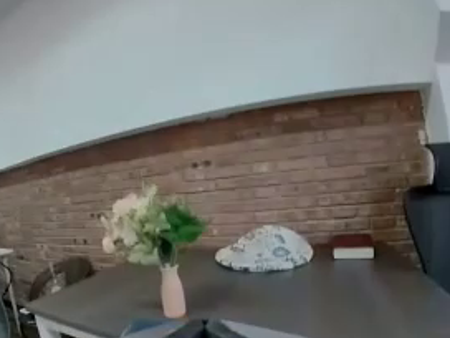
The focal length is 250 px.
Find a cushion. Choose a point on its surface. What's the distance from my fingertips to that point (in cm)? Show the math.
Where the fingertips would meet: pixel (189, 316), depth ≈ 10.7 cm
Cushion: pixel (265, 247), depth ≈ 110.3 cm
Forward = object depth - fingertip depth = 110.3 - 10.7 = 99.6 cm
Right of the fingertips ≈ 28.1 cm
Down from the fingertips ≈ 16.7 cm
Distance = √(forward² + right² + down²) = √(99.6² + 28.1² + 16.7²) = 104.8 cm
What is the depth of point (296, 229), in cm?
114.3
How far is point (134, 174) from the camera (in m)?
1.45
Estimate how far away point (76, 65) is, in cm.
141.2
